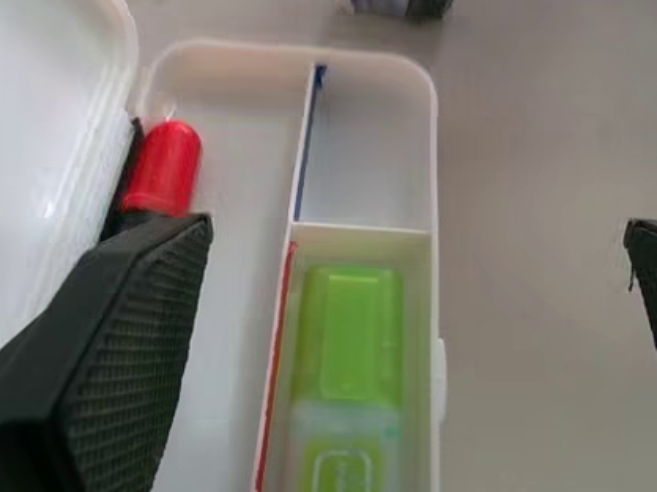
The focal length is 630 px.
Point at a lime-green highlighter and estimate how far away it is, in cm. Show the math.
Location: (342, 453)
Endpoints: (290, 416), (400, 423)
Size in pixels = √((400 - 290)² + (423 - 416)²) = 110 px
True size ≈ 2.6 cm
Depth = focal length × true size / size in pixels = 630 × 2.6 / 110 = 14.9 cm
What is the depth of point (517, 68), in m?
0.213
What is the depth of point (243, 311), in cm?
16.2
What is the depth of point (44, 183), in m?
0.130
